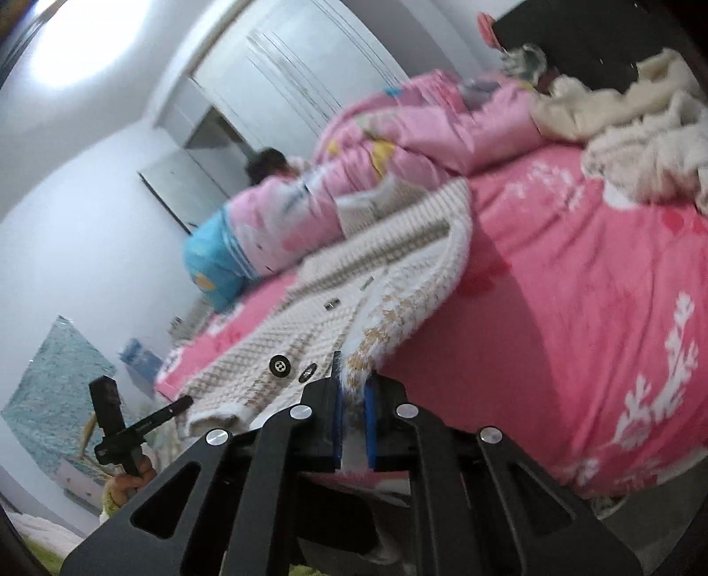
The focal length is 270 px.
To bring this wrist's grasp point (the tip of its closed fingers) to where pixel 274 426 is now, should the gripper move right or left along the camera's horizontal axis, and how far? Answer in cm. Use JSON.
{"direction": "left", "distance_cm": 2.3}

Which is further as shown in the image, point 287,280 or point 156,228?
point 156,228

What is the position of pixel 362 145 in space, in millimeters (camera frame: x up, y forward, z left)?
(404, 667, -33)

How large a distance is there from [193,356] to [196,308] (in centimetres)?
42.7

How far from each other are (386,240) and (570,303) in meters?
0.34

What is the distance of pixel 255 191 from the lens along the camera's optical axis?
33.56 inches

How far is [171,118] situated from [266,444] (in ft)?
13.22

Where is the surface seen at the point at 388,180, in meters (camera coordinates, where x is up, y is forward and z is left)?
(0.252, 0.568, -0.085)

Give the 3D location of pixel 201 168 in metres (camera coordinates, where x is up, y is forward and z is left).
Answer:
(1.580, 2.813, 1.883)

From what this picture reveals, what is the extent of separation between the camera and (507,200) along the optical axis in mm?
394

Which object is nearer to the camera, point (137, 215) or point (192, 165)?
point (137, 215)

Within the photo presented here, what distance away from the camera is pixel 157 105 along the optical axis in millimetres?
2129

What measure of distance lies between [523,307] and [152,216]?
309.1 centimetres

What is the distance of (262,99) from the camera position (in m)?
2.12

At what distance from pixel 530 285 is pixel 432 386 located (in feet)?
0.53

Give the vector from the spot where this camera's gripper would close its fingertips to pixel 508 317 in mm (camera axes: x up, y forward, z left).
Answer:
(11, 126, -167)

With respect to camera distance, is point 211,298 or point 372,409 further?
point 211,298

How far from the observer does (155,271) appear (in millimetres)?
2126

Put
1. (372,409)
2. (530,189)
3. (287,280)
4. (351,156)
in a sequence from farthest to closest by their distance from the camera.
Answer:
(287,280) > (351,156) > (530,189) > (372,409)

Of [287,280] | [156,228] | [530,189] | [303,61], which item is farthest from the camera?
[156,228]

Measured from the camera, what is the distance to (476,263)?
0.35m

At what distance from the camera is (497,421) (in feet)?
0.65

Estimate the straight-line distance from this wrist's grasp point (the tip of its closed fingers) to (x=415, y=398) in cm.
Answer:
15.6

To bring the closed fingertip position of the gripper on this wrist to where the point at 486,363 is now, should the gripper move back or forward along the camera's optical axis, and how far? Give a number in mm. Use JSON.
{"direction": "forward", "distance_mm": 107}

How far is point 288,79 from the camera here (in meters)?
1.94

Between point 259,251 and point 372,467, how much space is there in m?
0.92

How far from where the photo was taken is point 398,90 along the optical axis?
704 millimetres
